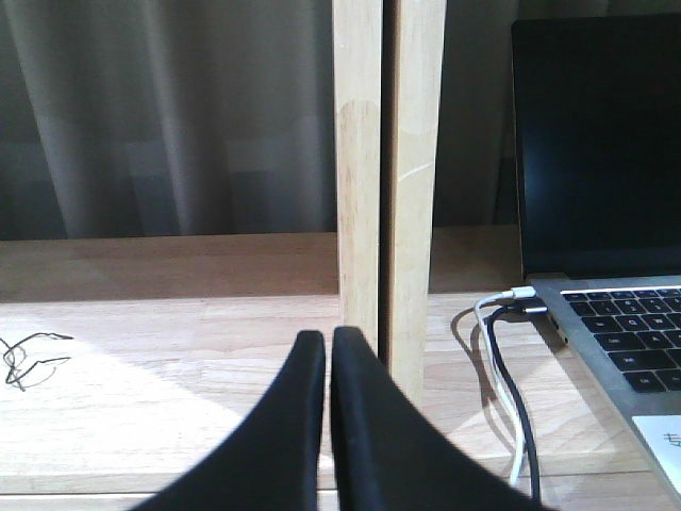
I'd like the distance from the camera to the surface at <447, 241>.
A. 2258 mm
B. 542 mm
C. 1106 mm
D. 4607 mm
B
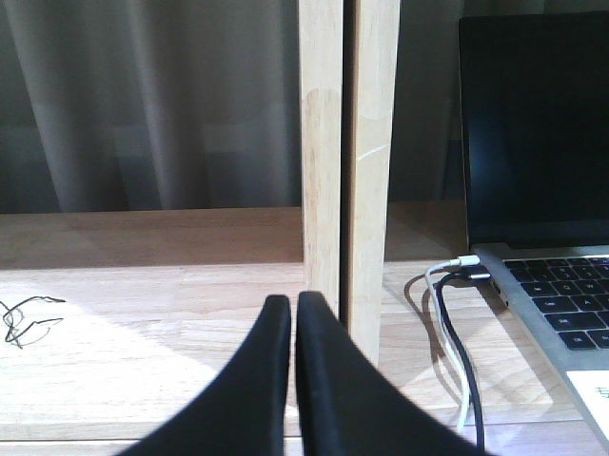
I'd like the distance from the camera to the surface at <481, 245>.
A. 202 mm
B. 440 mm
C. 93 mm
B
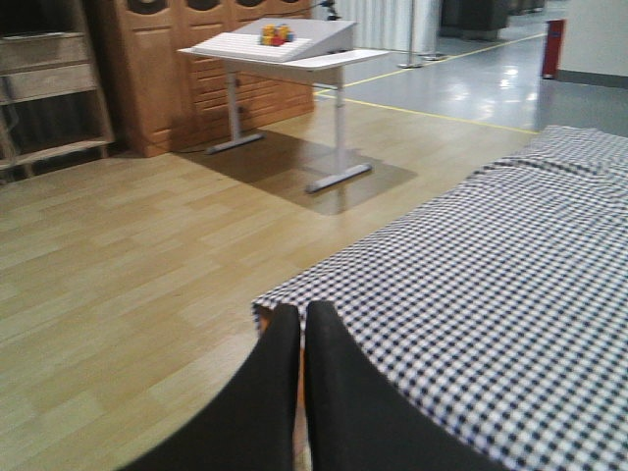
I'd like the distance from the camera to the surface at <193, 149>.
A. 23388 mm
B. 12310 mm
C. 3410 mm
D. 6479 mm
C
